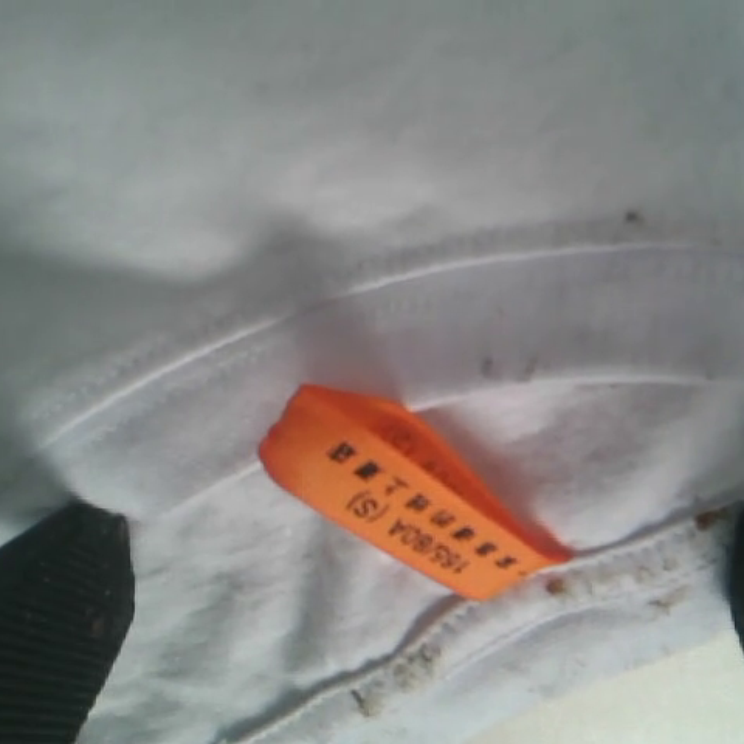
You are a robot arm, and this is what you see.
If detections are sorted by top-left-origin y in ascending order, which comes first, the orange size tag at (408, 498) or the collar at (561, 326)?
the collar
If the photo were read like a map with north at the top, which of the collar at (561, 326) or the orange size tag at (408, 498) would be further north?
the collar
